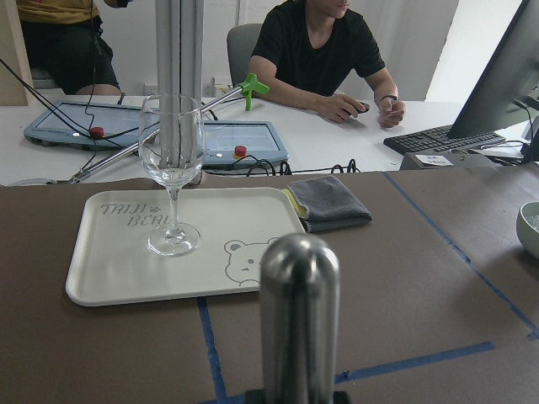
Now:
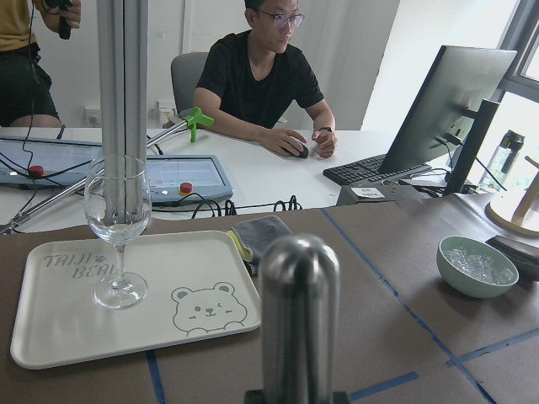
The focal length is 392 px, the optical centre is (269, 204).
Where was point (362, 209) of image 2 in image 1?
[429, 175]
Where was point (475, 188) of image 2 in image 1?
out of view
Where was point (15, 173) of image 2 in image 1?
[77, 134]
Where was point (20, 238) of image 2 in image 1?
[79, 188]
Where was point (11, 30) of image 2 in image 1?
[76, 4]
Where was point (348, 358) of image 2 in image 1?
[413, 321]
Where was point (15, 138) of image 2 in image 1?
[78, 103]
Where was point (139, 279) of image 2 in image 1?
[192, 229]
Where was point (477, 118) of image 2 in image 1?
out of view
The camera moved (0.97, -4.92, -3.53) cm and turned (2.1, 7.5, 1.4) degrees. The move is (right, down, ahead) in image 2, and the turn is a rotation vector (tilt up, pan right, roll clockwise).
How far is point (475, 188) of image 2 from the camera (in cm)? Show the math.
Same point in image 1: out of view, so can't triangulate
Estimated depth ≈ 124.8 cm
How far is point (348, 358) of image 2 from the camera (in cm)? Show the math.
Same point in image 1: (413, 321)
Lens distortion: small
With the camera's turn undone = (413, 321) rotated by (-2.1, -7.5, -1.4) degrees = (361, 329)
Disparity in y = 329 - 358 = -29 px
Pixels from centre = 329 - 204 = 125 px
Depth = (focal length × move down - pixels from centre × move ahead) / disparity = (392 × (-4.92) - 125 × (-3.53)) / (-29) = (-1928.64 - (-441.25)) / (-29) = -1487.39 / (-29) = 51.3 cm
